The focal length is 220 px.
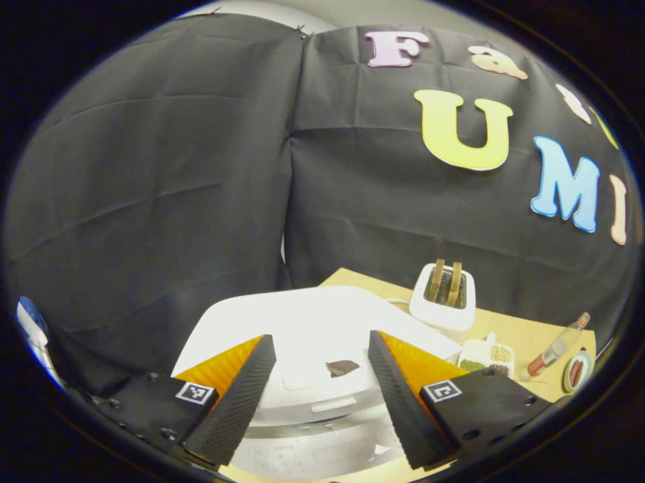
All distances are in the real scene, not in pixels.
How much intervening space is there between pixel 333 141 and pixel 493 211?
55.3cm

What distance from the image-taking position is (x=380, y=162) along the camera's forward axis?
1.930ft

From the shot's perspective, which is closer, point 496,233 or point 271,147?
point 496,233

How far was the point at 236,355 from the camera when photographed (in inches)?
4.17

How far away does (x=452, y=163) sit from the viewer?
1.576 feet

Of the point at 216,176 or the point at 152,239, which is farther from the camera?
the point at 216,176

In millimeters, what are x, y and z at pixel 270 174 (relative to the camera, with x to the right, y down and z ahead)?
(-173, -255, 672)

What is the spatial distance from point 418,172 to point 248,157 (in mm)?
513

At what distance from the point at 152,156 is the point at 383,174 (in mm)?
662

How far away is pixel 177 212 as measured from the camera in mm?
495

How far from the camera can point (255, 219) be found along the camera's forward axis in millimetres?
685

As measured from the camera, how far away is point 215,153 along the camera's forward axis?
519mm

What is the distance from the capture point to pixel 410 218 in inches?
23.72

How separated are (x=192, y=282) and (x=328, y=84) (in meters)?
0.88

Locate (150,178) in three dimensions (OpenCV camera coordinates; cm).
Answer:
(-45.1, -19.1, 40.6)

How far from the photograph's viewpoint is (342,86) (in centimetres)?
54.3

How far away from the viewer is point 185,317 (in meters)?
0.57

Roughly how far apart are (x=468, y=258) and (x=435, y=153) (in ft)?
1.19

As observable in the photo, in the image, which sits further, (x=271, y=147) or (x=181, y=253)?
(x=271, y=147)

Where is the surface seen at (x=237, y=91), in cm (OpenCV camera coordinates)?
(-26.4, -54.2, 47.8)

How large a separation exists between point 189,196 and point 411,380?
64.0 cm
